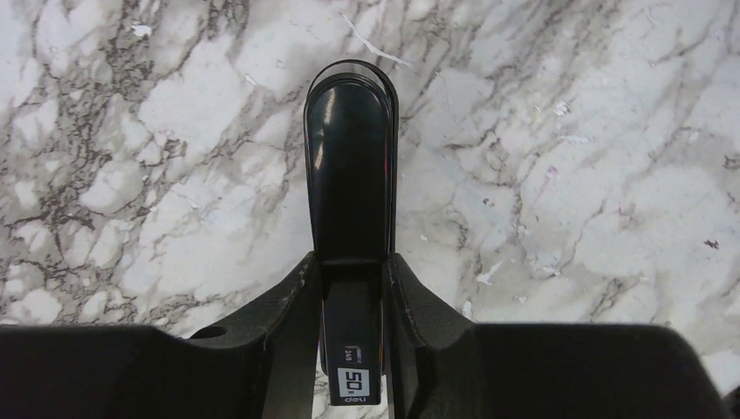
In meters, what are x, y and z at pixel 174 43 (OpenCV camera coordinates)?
(-0.099, -0.085, 0.187)

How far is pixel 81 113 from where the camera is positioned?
0.640 feet

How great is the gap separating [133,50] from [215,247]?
0.358 feet

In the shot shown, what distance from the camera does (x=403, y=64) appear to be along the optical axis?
0.622ft

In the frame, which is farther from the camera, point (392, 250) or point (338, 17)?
point (338, 17)

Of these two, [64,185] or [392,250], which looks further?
[64,185]

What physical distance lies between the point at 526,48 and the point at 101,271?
26.4 centimetres

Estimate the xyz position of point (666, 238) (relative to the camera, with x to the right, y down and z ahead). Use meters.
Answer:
(0.168, 0.014, 0.214)

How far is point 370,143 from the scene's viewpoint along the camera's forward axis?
118 millimetres

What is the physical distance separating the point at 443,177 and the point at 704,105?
0.461 ft

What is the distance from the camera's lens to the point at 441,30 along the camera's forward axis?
18.6cm

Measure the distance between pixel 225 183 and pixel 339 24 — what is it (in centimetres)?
10.2

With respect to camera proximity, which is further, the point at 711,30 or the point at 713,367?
the point at 713,367

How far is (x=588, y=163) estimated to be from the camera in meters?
0.20

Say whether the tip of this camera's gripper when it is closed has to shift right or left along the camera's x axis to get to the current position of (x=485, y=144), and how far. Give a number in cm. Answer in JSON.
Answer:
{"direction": "right", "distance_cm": 6.7}

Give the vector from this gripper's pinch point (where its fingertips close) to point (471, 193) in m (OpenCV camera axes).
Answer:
(0.061, -0.030, 0.058)

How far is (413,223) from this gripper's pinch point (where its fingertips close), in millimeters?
70

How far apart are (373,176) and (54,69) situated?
18.6cm

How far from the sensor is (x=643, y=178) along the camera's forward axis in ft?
0.67

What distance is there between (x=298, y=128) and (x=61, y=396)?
17.8 cm

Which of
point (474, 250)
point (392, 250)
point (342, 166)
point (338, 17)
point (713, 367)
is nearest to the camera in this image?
point (342, 166)

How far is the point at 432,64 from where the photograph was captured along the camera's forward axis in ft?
0.62

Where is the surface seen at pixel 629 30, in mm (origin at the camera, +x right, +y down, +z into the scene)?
(128, -91, 186)

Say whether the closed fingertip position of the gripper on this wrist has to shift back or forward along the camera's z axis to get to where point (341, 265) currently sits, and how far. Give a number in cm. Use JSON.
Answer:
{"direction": "back", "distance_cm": 1.9}

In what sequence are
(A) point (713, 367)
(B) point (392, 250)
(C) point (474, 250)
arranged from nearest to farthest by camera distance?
(B) point (392, 250) → (C) point (474, 250) → (A) point (713, 367)

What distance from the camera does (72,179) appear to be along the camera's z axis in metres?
0.20

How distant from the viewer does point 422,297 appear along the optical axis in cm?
9.4
